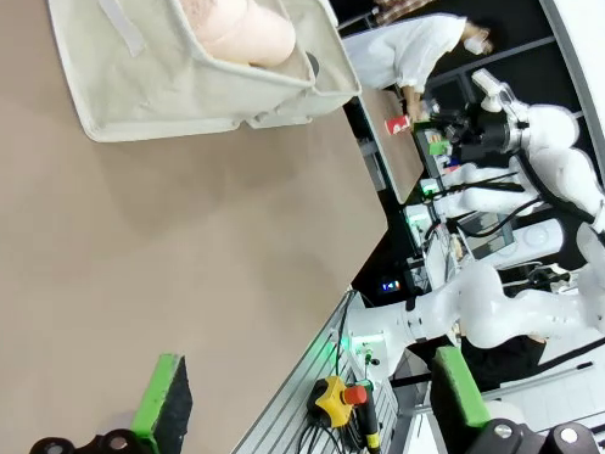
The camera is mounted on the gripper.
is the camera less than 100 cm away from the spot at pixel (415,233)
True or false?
false

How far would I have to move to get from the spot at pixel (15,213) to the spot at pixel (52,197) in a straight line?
Estimated: 40 mm.

